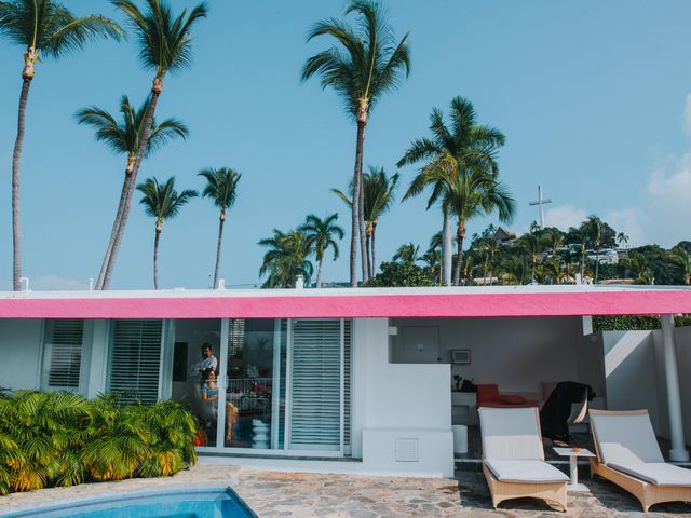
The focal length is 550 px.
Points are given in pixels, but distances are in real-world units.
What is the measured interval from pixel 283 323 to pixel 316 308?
3.67 ft

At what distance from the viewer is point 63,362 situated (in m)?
9.52

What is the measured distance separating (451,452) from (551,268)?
45.1 m

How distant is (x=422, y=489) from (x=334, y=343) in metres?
2.61

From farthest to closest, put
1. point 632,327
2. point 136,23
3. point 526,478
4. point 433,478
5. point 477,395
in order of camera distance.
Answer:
1. point 632,327
2. point 136,23
3. point 477,395
4. point 433,478
5. point 526,478

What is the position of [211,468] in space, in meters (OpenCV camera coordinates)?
(-2.06, 3.22, 8.37)

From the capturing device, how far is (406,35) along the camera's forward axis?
17.6 meters

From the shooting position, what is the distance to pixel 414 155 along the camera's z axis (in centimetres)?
2244

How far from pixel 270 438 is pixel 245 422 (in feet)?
1.63

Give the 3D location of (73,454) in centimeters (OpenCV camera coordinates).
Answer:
(-376, 271, 754)

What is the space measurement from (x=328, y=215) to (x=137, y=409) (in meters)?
29.5

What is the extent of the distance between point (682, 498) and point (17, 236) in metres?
16.5

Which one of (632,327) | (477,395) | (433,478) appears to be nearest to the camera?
(433,478)

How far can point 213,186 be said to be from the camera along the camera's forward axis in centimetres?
3275

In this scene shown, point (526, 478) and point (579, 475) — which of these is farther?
point (579, 475)

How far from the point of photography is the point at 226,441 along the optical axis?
9016 millimetres

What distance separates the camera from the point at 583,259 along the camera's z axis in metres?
50.9

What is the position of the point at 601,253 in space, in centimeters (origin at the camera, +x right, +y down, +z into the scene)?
(3204, -74, 6812)

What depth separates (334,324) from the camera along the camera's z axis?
8992 mm

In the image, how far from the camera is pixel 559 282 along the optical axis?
48031 millimetres

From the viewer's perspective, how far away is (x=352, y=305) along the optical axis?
8.08 m

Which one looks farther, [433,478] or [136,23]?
[136,23]

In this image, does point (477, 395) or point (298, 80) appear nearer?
point (477, 395)
